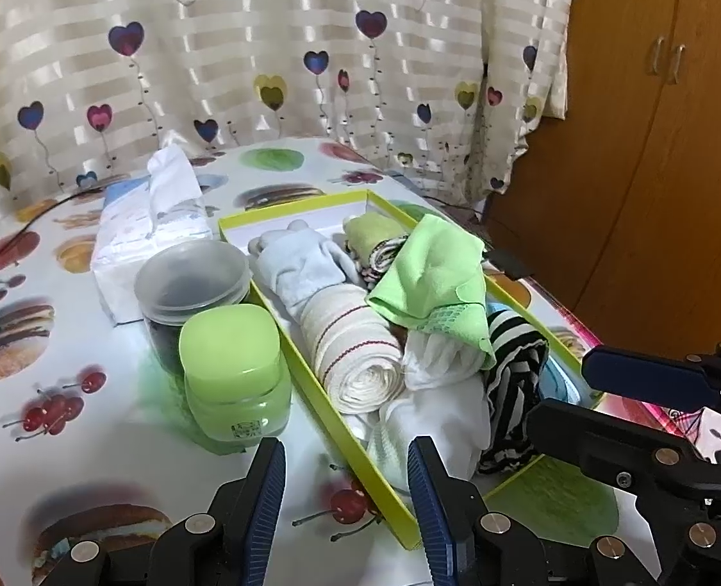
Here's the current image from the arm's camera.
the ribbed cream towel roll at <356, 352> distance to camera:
7 inches.
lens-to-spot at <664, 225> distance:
27 inches.
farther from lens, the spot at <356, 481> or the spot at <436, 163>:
The spot at <436, 163>.
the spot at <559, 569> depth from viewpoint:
2 inches.
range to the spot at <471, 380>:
7 inches.
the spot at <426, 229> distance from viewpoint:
9 inches.
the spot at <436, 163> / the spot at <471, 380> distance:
33 inches.
